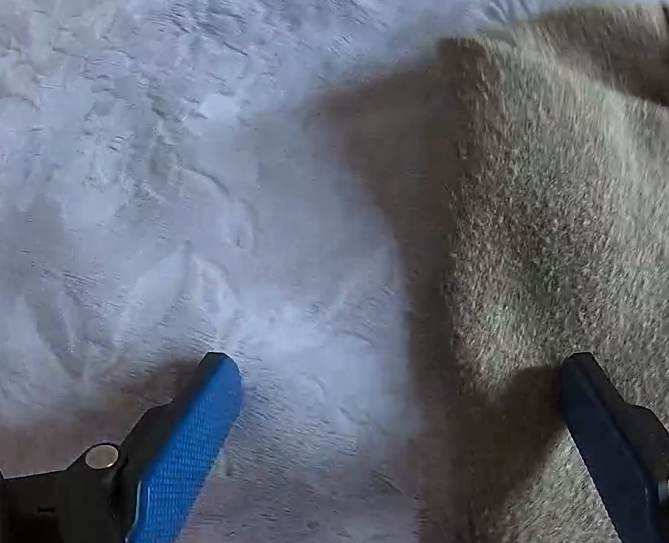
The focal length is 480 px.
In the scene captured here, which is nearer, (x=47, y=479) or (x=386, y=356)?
(x=47, y=479)

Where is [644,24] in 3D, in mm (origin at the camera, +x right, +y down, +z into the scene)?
(100, -81, 118)

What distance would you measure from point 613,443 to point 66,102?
0.703 feet

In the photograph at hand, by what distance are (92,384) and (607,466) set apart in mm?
140

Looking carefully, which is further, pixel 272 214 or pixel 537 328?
pixel 272 214

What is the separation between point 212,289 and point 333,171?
2.00 inches

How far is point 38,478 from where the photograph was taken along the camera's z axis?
0.245 feet

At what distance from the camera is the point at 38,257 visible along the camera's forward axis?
0.150m

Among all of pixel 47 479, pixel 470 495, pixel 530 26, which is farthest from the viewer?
pixel 530 26

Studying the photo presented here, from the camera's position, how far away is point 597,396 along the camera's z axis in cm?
9.0

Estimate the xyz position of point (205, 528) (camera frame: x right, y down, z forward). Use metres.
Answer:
(-0.037, 0.071, 0.116)

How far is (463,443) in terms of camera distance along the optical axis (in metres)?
0.114

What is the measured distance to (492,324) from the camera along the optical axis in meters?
0.115

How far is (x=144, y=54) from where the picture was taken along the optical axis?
0.552ft

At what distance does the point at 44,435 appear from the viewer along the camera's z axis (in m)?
0.128

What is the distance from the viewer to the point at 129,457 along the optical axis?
0.264ft

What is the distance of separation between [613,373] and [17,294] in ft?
0.623

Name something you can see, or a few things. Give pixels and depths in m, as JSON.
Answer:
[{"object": "grey fleece garment", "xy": [665, 243], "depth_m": 0.109}]
